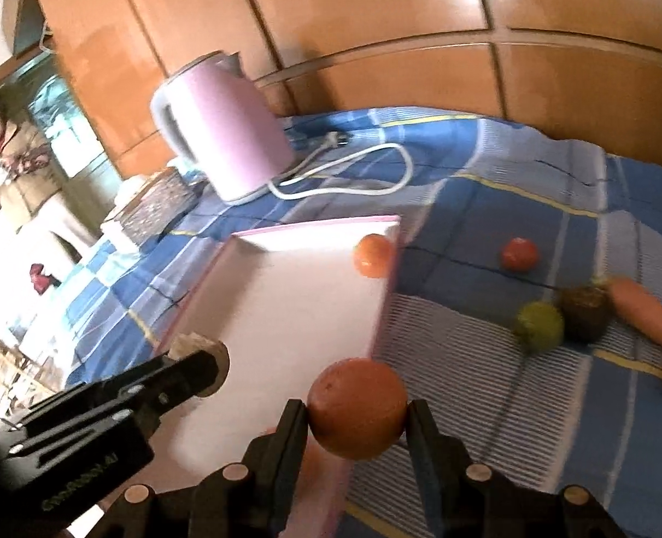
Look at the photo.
Does this frame include the dark round fruit?
Answer:
yes
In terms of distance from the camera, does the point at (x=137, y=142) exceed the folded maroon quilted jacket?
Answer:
can't see any folded maroon quilted jacket
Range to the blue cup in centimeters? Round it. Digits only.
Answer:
not in the image
How far is it from the point at (x=337, y=47) over to the point at (x=588, y=310) in centimeters? Round it. Digits only.
Answer:
50
how far away is the point at (x=362, y=97) from the small red fruit located at (x=519, y=253)
In centimeters, please. Round it. Digits only.
Answer:
40
Locate a green fruit and estimate the distance from the camera (centimeters).
Answer:
(x=539, y=326), 17 cm
